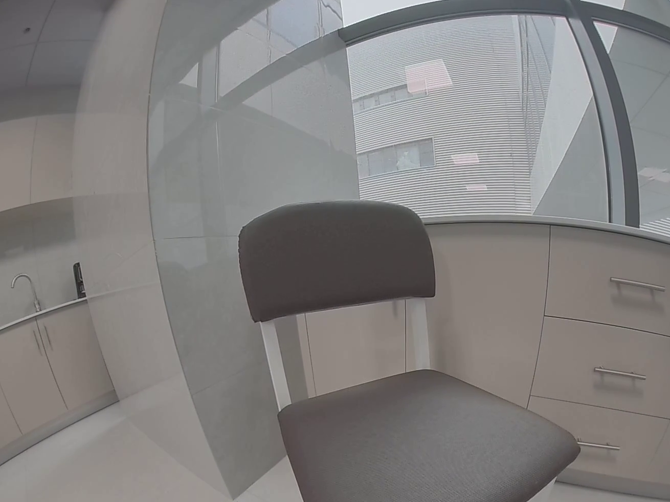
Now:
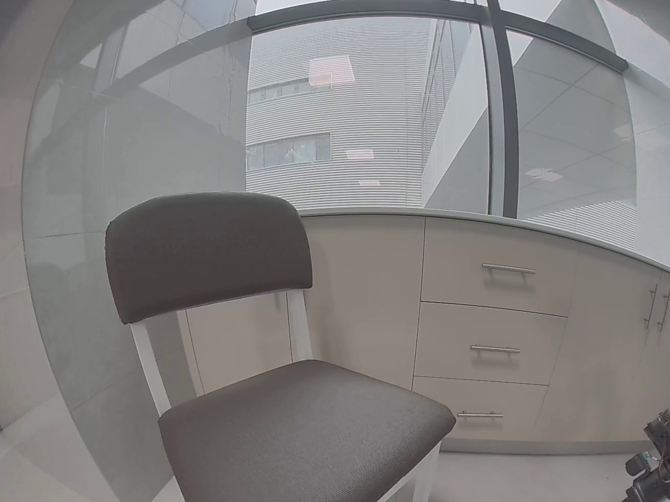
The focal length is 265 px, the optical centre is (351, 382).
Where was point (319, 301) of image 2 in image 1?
[437, 310]
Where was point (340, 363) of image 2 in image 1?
[456, 375]
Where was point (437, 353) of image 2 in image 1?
[557, 373]
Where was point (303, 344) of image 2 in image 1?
[421, 353]
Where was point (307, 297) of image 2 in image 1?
[428, 307]
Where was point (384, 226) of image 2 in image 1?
[507, 235]
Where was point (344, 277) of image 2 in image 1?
[465, 287]
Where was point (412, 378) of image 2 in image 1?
[528, 397]
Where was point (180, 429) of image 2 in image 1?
[301, 425]
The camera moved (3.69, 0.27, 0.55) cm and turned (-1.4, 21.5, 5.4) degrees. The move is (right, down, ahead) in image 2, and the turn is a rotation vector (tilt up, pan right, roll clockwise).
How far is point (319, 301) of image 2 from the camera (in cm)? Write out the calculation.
Same point in image 1: (437, 310)
Lens distortion: small
Corrected for the turn = (437, 310) rotated by (1.4, -21.5, -5.4) degrees = (328, 303)
Shift in x = 328 - 319 = 9 px, too small to triangulate
Depth ~ 72.4 cm
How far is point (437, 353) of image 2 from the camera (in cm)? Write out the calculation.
Same point in image 1: (557, 373)
Lens distortion: too large to triangulate
Depth ~ 74.4 cm
